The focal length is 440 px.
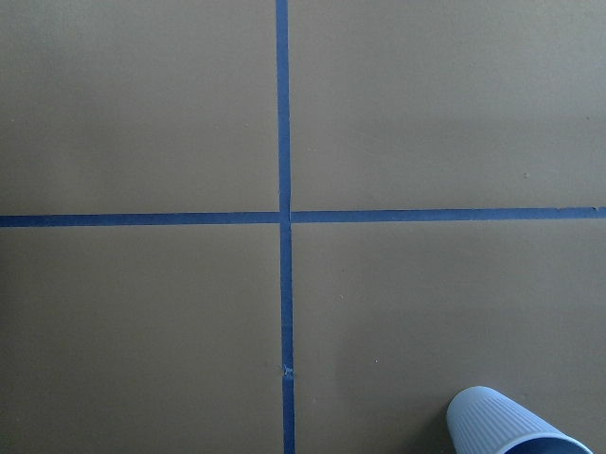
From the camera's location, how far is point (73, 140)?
1.215ft

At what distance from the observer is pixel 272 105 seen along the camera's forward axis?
370mm

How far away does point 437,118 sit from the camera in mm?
371

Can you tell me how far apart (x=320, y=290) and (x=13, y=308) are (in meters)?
0.263

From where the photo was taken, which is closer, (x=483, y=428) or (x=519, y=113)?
(x=483, y=428)

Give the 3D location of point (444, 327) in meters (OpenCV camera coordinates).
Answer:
(0.121, 0.084, 0.378)

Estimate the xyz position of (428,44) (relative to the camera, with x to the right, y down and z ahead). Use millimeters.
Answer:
(105, -155, 369)

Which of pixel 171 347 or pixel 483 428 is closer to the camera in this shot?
pixel 483 428

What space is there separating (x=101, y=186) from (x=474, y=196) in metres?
0.316

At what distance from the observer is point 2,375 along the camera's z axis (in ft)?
1.239

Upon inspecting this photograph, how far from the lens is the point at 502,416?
31.3 cm

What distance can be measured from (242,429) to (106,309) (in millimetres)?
156

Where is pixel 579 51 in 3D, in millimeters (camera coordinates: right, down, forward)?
(233, -150, 369)

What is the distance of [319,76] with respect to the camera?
1.213 ft

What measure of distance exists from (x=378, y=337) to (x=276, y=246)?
0.117m

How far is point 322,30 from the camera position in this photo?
0.368 metres

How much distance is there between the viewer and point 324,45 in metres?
0.369

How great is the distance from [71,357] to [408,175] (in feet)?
1.075

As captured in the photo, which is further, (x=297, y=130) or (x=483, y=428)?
(x=297, y=130)

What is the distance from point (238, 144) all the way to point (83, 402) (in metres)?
0.259

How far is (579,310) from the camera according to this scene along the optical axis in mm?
378
